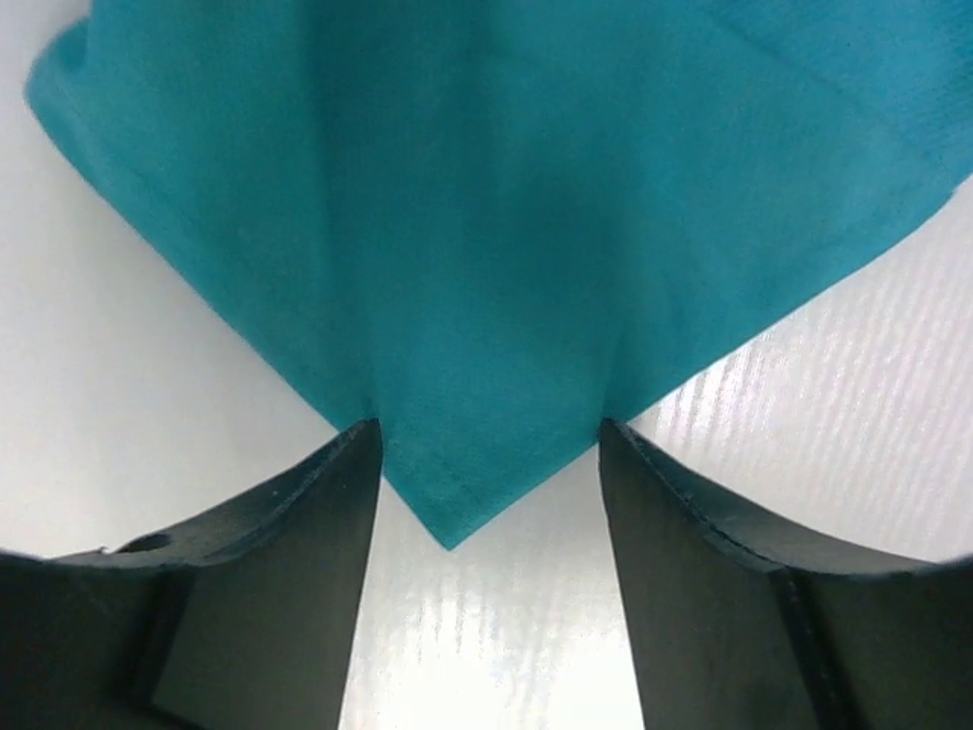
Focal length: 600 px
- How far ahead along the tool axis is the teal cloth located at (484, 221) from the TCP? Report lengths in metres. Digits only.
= 0.027
